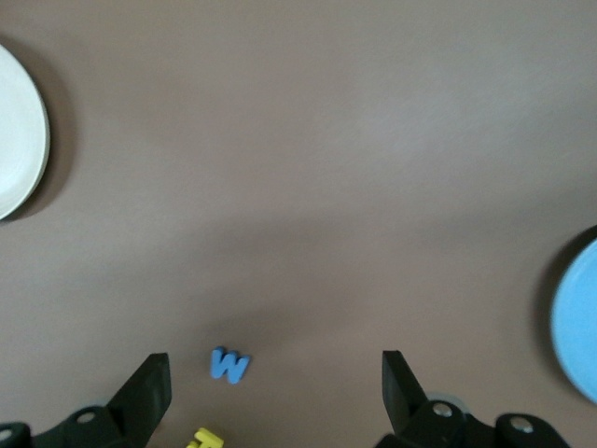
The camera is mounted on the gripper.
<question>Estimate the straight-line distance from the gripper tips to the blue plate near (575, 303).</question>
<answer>32.6 cm</answer>
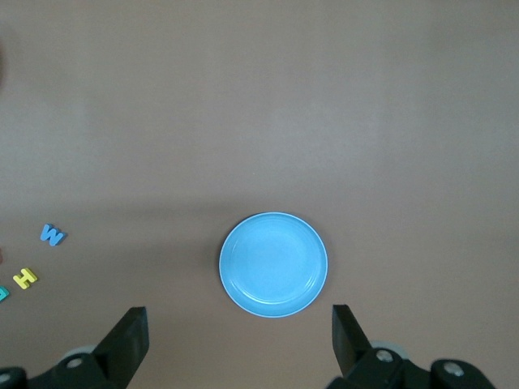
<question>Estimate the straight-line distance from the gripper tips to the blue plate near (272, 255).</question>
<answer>42.1 cm</answer>
